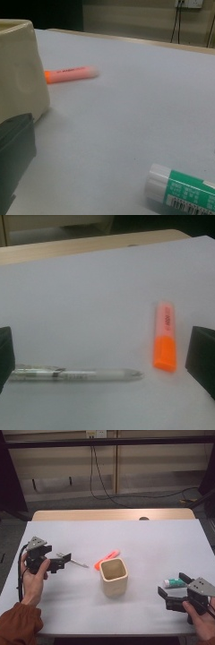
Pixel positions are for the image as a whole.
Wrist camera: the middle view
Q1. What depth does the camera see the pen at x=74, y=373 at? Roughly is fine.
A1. 8 in

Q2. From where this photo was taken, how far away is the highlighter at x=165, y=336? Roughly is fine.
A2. 9 in

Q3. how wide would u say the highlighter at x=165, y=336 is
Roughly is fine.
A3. 1 in

